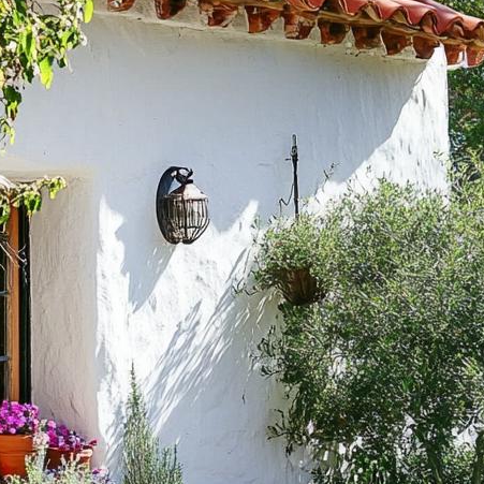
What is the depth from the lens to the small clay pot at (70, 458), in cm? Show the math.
Opposite edges: (46, 459), (92, 456)
Actual size parallel to the image plane ≈ 22.5 cm
Size in pixels = √((92 - 46)² + (459 - 456)²) = 46 px
Focal length ≈ 1370 px
Depth = focal length × actual size / size in pixels = 1370 × 22.5 / 46 = 670.1 cm
